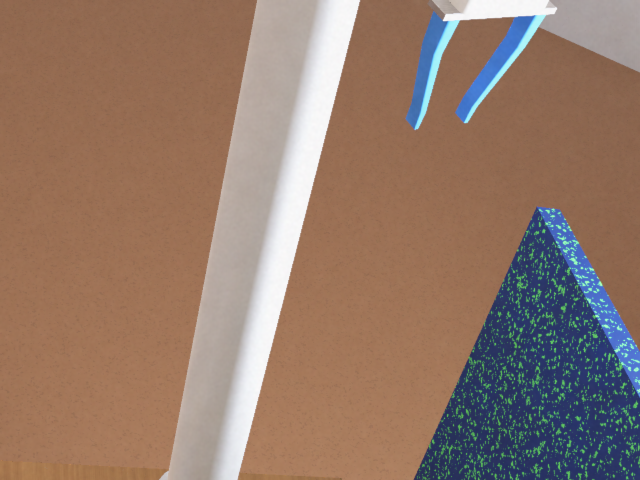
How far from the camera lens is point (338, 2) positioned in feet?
1.78

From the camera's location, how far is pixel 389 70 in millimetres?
3211

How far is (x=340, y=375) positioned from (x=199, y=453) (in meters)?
1.42

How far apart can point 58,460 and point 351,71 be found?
5.160 ft

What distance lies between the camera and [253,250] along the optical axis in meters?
0.65

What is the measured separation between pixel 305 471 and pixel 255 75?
1.46 meters

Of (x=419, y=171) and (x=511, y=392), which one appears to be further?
(x=419, y=171)

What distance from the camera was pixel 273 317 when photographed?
69.5 cm

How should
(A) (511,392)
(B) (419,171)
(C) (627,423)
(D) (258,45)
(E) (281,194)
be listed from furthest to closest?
(B) (419,171), (A) (511,392), (C) (627,423), (E) (281,194), (D) (258,45)

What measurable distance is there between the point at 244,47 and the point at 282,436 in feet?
4.41

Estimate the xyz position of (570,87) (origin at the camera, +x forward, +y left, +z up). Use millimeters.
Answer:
(3433, -692, 421)

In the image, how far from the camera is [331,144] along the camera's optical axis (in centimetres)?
282.3

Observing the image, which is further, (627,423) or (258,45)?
(627,423)

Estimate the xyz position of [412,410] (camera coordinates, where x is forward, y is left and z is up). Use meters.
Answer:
(2.158, -0.161, -0.296)

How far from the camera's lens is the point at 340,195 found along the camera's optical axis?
2.66 m

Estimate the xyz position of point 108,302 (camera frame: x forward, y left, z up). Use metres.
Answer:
(2.170, 0.369, -0.109)

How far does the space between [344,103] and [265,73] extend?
8.007ft

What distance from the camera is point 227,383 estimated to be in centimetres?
72.2

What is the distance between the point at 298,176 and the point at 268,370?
1548mm

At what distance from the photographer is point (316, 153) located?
0.61 m

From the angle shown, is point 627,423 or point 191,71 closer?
point 627,423

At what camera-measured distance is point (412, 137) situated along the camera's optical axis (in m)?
2.95

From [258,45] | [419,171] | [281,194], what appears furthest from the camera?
[419,171]
